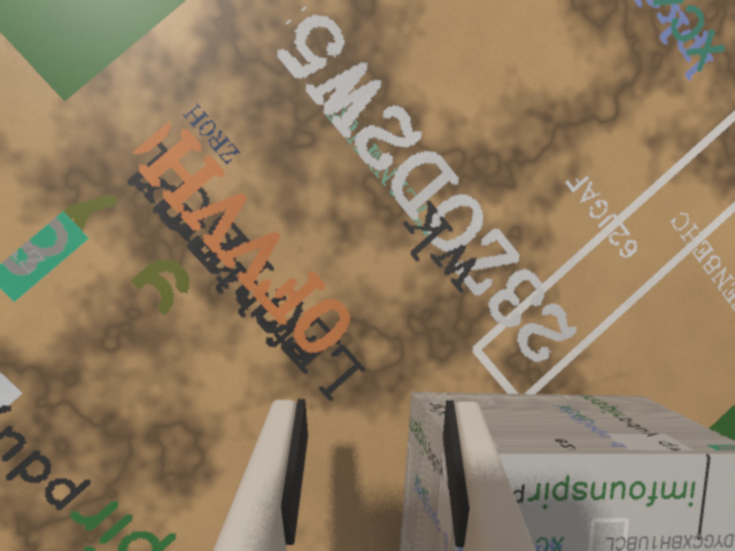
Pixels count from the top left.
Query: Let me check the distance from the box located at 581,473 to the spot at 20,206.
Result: 16.9 centimeters
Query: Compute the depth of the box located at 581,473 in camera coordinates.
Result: 15.2 centimeters
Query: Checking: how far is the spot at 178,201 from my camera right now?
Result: 18.0 centimeters
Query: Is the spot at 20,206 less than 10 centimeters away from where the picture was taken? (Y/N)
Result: N
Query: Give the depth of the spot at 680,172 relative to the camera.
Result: 20.6 centimeters
